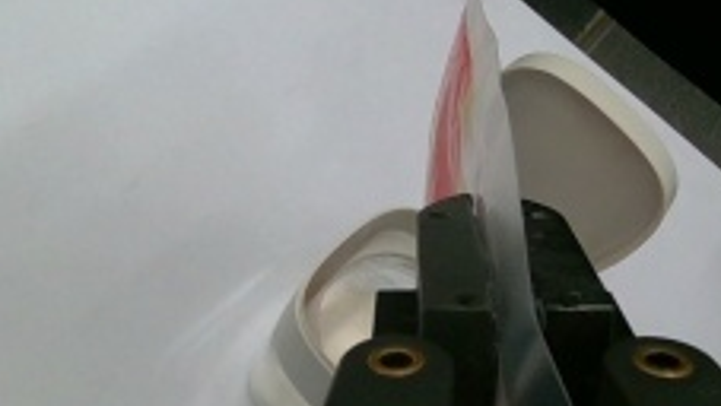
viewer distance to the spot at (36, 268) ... 0.31m.
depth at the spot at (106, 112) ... 0.36m.
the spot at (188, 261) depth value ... 0.33m.
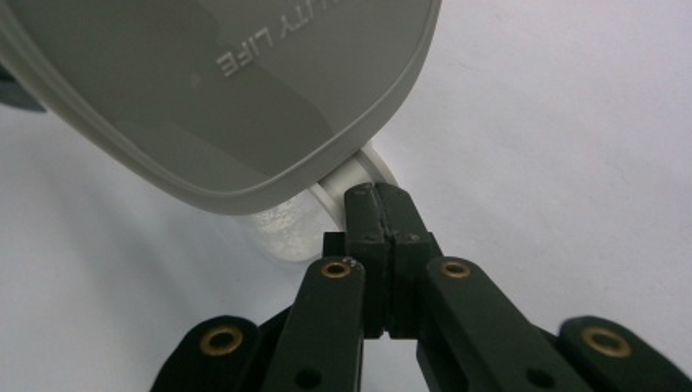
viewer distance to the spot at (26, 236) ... 0.23m.
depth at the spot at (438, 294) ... 0.07m.
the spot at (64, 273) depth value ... 0.21m.
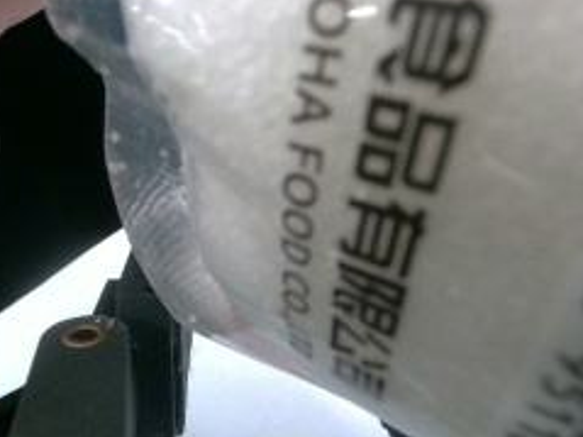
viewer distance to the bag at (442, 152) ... 0.05m.
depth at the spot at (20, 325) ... 0.36m.
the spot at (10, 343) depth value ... 0.35m.
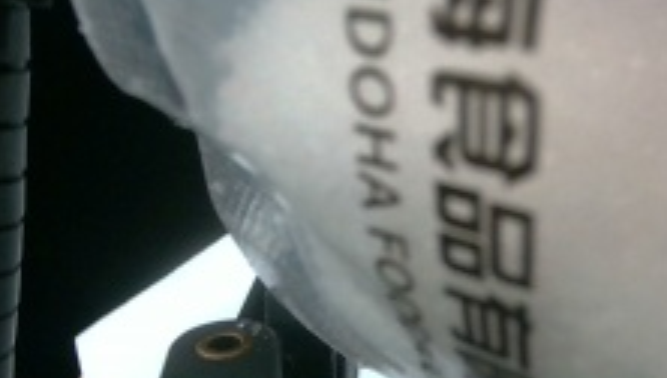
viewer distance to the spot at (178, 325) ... 0.36m.
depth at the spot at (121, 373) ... 0.35m.
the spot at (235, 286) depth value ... 0.36m.
